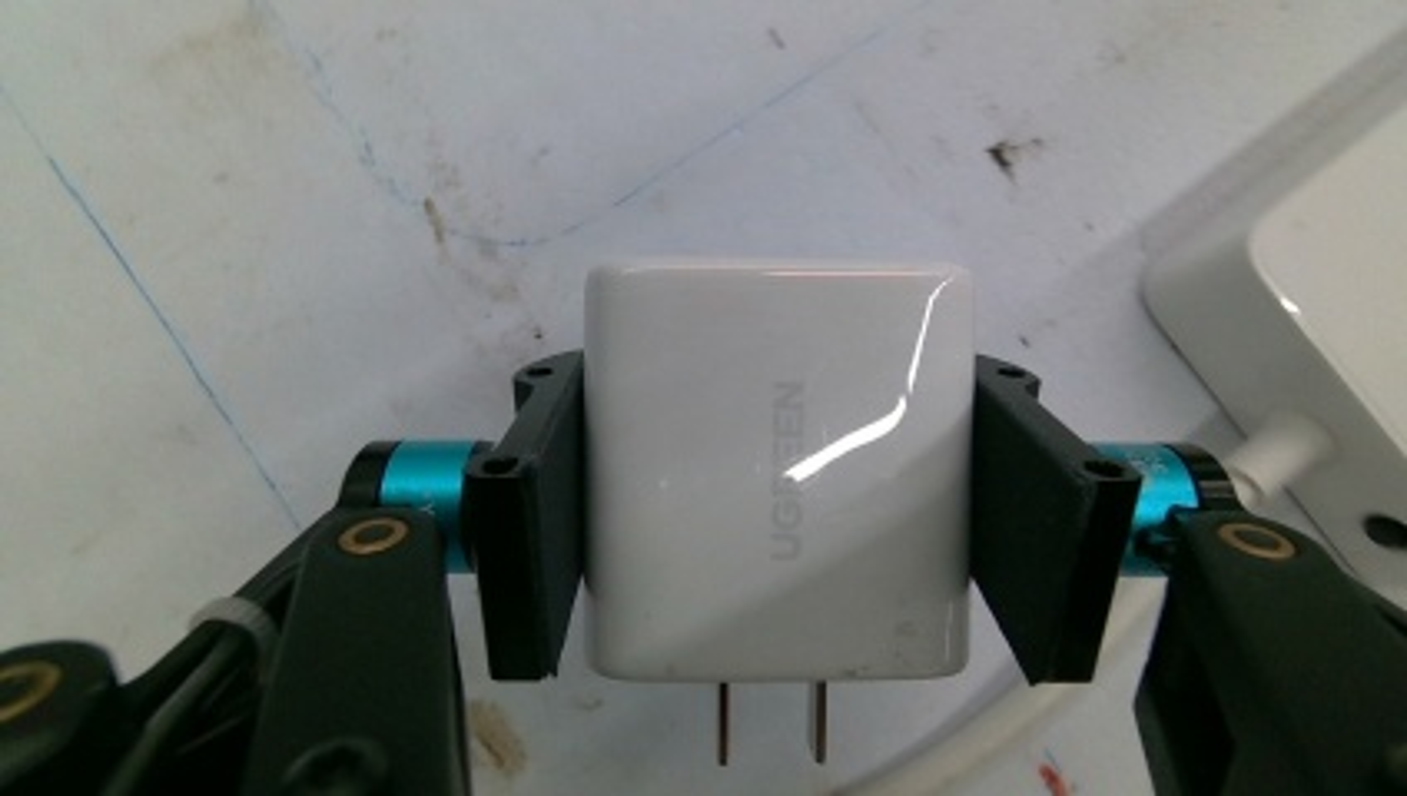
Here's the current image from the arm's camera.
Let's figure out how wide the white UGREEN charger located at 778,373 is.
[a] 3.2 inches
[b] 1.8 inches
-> b
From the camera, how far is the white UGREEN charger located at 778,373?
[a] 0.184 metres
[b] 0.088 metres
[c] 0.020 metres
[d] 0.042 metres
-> b
